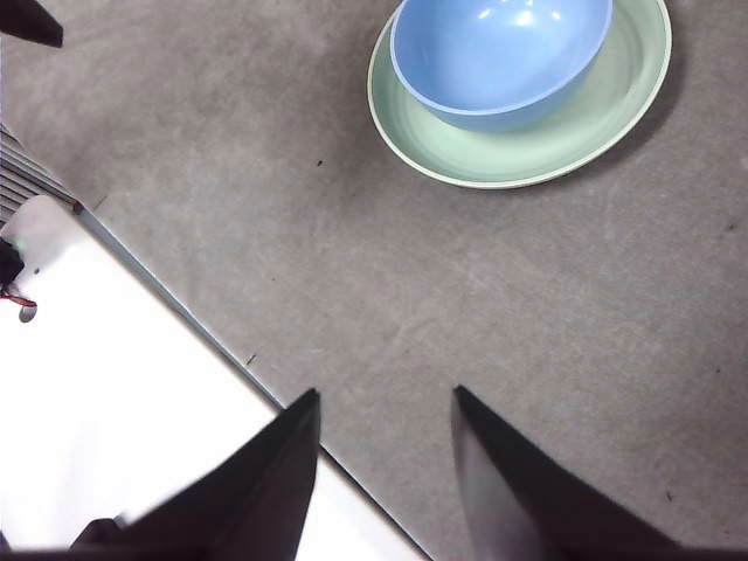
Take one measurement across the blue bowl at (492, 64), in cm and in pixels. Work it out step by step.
Physical size: about 12.2 cm
Opposite edges: (394, 65), (589, 65)
Size in the image = 589 - 394 = 195 px
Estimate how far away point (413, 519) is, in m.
0.30
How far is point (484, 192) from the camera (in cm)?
35.9
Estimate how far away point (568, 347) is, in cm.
30.9
